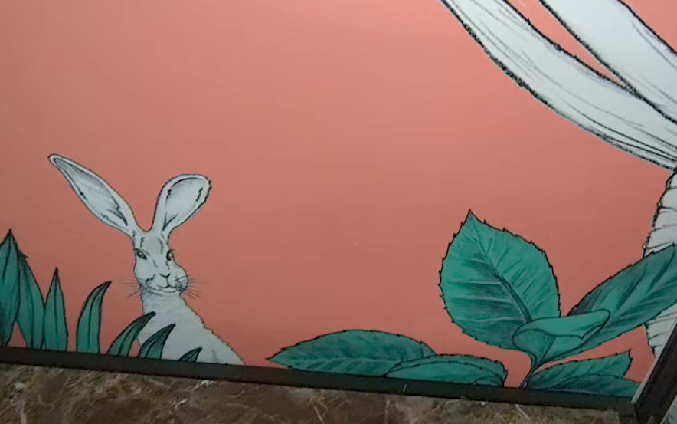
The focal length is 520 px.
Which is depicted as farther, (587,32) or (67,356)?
(67,356)

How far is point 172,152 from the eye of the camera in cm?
60.5

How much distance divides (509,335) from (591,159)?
0.272 meters

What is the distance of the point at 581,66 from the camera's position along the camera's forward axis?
17.54 inches

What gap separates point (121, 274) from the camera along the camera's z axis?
0.730 metres

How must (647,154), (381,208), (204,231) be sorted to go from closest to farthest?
(647,154)
(381,208)
(204,231)

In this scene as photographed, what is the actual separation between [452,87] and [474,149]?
2.72 inches

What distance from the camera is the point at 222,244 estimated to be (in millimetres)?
670

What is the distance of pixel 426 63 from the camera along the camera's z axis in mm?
484

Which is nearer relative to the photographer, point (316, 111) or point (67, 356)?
point (316, 111)

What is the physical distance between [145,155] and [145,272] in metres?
0.169

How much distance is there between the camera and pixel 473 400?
0.690 metres

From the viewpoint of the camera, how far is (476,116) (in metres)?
0.503

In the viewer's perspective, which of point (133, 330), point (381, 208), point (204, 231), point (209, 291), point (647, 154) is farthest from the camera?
point (133, 330)

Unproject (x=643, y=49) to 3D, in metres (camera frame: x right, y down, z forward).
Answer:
(0.280, -0.140, 0.421)

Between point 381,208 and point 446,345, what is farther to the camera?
point 446,345

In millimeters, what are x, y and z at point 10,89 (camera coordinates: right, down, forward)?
(-313, -115, 597)

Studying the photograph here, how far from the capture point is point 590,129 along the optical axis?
0.478 metres

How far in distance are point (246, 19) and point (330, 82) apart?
90 mm

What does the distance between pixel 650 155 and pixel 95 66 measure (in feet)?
1.837

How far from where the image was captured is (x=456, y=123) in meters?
0.512

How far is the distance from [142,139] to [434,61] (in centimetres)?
32.0

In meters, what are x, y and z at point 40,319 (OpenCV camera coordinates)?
(-0.382, 0.132, 0.805)
